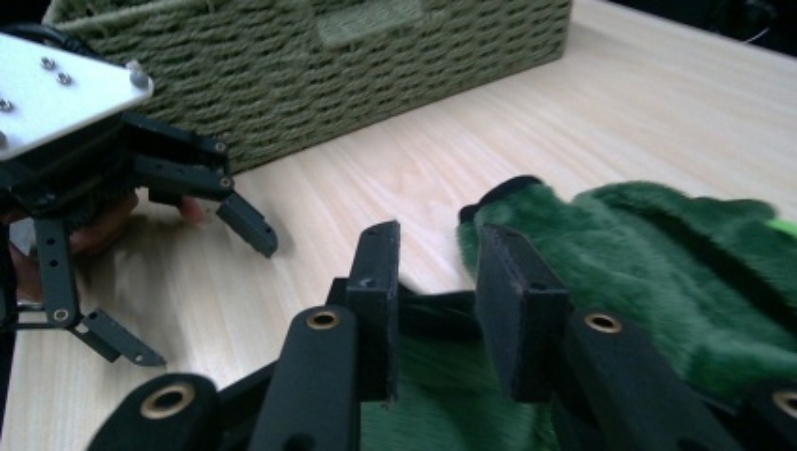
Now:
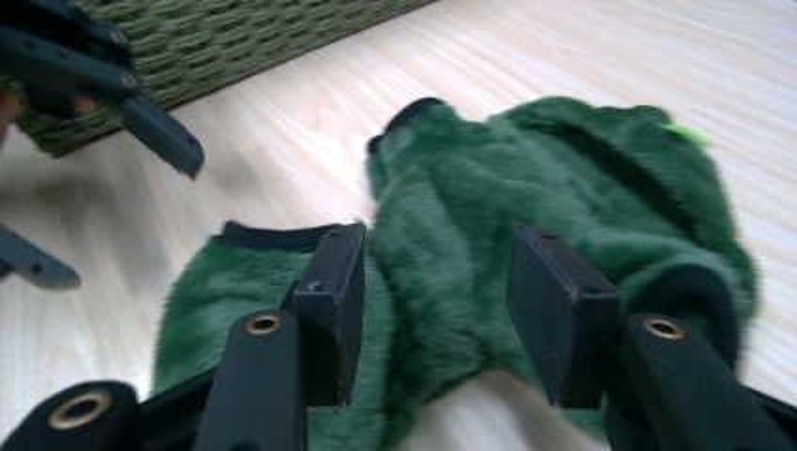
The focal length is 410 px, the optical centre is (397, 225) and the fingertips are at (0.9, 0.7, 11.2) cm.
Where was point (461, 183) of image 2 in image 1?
[567, 271]
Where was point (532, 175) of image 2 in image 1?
[638, 267]
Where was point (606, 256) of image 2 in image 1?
[729, 367]
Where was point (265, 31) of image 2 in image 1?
[356, 98]
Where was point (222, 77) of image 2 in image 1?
[313, 137]
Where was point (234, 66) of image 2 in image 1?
[324, 128]
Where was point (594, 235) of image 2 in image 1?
[713, 342]
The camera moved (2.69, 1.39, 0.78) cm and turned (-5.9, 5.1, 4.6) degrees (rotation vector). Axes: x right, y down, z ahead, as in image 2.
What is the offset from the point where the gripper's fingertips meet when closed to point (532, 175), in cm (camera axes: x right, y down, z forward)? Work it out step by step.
In image 1: (638, 267)
Lens distortion: small
Corrected for the turn = (638, 267) rotated by (5.9, -5.1, -4.6) degrees = (591, 207)
Disparity in x = 591 − 532 = 59 px
Pixels from centre = 591 − 397 = 194 px
Depth = (focal length × move right − pixels from centre × move ahead) ÷ disparity = (410 × 2.69 − 194 × 0.78) ÷ 59 = (1102.9 − 151.32) ÷ 59 = 951.58 ÷ 59 = 16.1 cm
Right of the camera = (x − centre x) × depth ÷ focal length = (532 − 397) × 16.1 ÷ 410 = 5.3 cm
Down from the camera = (y − centre y) × depth ÷ focal length = (175 − 225) × 16.1 ÷ 410 = -2.0 cm
Offset = (right, down, depth) − fingertips = (5.3, -2.0, 16.1) − (0.9, 0.7, 11.2) = (4.4, -2.7, 4.9) cm
Between the fingers? no
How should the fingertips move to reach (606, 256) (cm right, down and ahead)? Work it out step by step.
In image 1: (729, 367)
Lens distortion: small
Corrected for the turn = (729, 367) rotated by (5.9, -5.1, -4.6) degrees = (673, 291)
Disparity in x = 673 − 606 = 67 px
Pixels from centre = 673 − 397 = 276 px
Depth = (focal length × move right − pixels from centre × move ahead) ÷ disparity = (410 × 2.69 − 276 × 0.78) ÷ 67 = (1102.9 − 215.28) ÷ 67 = 887.62 ÷ 67 = 13.2 cm
Right of the camera = (x − centre x) × depth ÷ focal length = (606 − 397) × 13.2 ÷ 410 = 6.7 cm
Down from the camera = (y − centre y) × depth ÷ focal length = (256 − 225) × 13.2 ÷ 410 = 1.0 cm
Offset = (right, down, depth) − fingertips = (6.7, 1.0, 13.2) − (0.9, 0.7, 11.2) = (5.8, 0.3, 2.0) cm
Between the fingers? no
